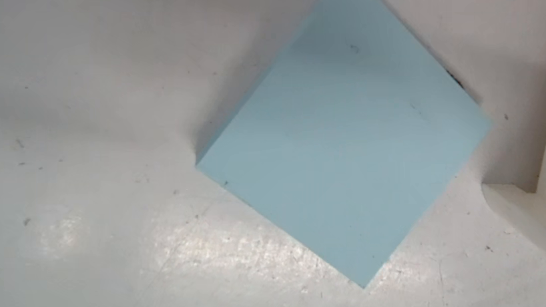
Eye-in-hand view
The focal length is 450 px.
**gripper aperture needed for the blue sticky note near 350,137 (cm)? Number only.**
7.5

